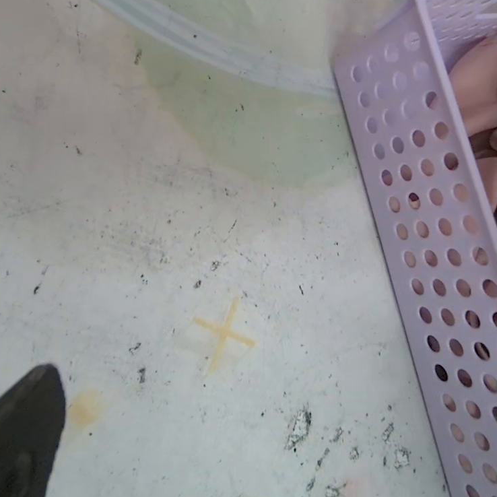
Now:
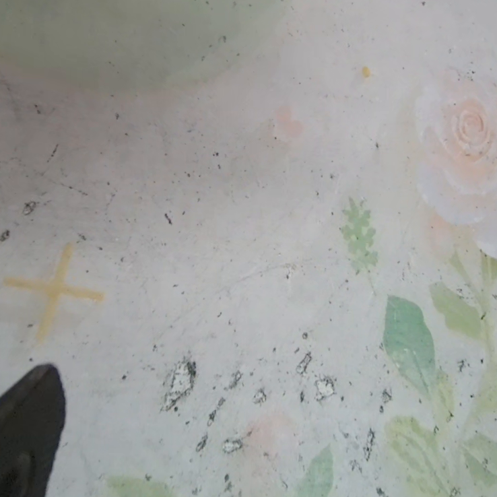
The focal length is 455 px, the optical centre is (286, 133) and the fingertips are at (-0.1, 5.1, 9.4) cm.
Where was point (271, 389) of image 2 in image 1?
[363, 449]
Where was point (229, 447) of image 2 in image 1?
[330, 493]
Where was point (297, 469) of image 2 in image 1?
out of view
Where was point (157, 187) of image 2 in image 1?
[296, 263]
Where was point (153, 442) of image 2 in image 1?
[277, 474]
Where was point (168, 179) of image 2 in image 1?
[303, 258]
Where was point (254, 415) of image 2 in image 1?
[349, 469]
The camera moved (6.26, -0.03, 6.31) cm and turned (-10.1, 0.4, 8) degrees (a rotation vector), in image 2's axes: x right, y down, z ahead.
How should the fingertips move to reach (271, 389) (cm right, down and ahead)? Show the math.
In image 1: (363, 449)
Lens distortion: small
Corrected for the turn = (363, 449) rotated by (10.1, -0.4, -8) degrees = (386, 330)
Shift in x = 386 − 271 = 115 px
Pixels from centre = 386 − 286 = 100 px
Depth = (focal length × move right − pixels from centre × move ahead) / shift = (455 × 6.26 − 100 × 6.31) / 115 = (2848.3 − 631) / 115 = 2217.3 / 115 = 19.3 cm
Right of the camera ≈ -0.6 cm
Down from the camera ≈ 10.2 cm
From the fingertips = (right, down, depth) − fingertips = (-0.6, 10.2, 19.3) − (-0.1, 5.1, 9.4) = (-0.5, 5.1, 9.9) cm
Is that point where the fingertips would close? no
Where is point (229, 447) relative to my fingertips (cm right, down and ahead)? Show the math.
In image 1: (330, 493)
Lens distortion: small
Corrected for the turn = (330, 493) rotated by (10.1, -0.4, -8) degrees = (361, 369)
Shift in x = 361 − 229 = 132 px
Pixels from centre = 361 − 286 = 75 px
Depth = (focal length × move right − pixels from centre × move ahead) / shift = (455 × 6.26 − 75 × 6.31) / 132 = (2848.3 − 473.25) / 132 = 2375.05 / 132 = 18.0 cm
Right of the camera ≈ -2.2 cm
Down from the camera ≈ 11.6 cm
From the fingertips = (right, down, depth) − fingertips = (-2.2, 11.6, 18.0) − (-0.1, 5.1, 9.4) = (-2.1, 6.5, 8.6) cm
Is that point where the fingertips would close? no
